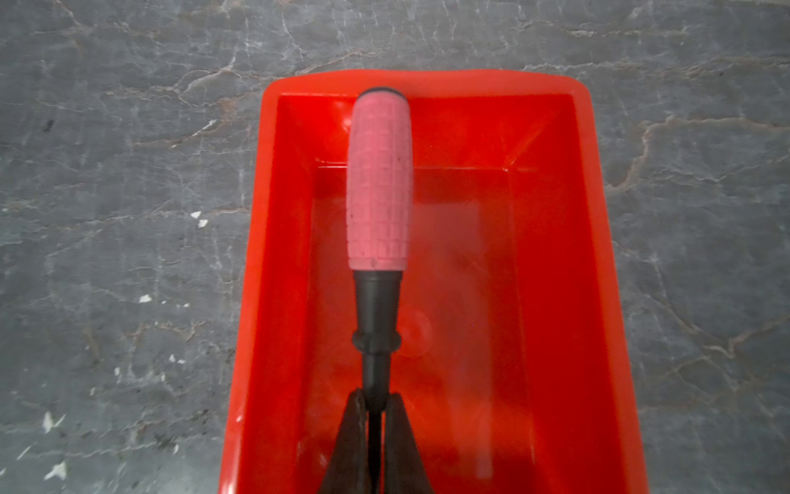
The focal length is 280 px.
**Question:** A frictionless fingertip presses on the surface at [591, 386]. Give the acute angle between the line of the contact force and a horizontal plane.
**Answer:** 1 degree

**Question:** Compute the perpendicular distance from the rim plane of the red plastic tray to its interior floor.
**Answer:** 6 cm

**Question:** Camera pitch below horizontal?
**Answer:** 78 degrees

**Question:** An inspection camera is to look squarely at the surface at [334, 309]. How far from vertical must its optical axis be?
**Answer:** 1 degree

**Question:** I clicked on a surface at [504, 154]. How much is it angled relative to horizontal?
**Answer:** 88 degrees

